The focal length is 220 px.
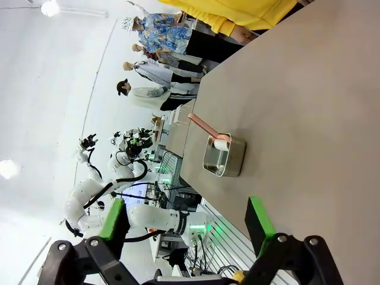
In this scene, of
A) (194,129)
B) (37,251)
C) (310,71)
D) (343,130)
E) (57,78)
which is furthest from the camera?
(57,78)

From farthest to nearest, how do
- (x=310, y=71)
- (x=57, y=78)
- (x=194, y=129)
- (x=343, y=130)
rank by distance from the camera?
(x=57, y=78) → (x=194, y=129) → (x=310, y=71) → (x=343, y=130)

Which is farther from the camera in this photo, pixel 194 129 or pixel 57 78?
pixel 57 78

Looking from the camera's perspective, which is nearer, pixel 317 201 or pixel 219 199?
pixel 317 201

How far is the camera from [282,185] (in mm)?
418

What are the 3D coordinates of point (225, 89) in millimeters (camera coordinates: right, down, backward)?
(141, -232, -843)

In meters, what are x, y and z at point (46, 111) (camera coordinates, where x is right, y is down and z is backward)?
(-3.314, -0.803, -4.137)

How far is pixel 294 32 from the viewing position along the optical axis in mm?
457

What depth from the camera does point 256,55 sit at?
64.3cm

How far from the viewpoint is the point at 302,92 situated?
0.408 meters

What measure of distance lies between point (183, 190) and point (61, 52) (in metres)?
4.311

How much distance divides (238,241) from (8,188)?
5.827 m

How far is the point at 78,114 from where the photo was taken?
443.1 cm

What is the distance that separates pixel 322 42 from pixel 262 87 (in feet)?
0.774

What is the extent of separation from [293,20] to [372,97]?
0.345 m

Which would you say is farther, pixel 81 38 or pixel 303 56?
pixel 81 38

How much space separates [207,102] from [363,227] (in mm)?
887

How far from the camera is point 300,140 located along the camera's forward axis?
1.300 feet

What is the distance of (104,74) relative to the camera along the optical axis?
14.687ft

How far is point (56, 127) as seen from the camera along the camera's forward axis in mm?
4292

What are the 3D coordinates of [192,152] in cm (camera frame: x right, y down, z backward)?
(0.8, 2.8, -110.5)

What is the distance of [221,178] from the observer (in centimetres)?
71.1

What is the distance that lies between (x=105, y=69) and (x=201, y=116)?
13.974ft
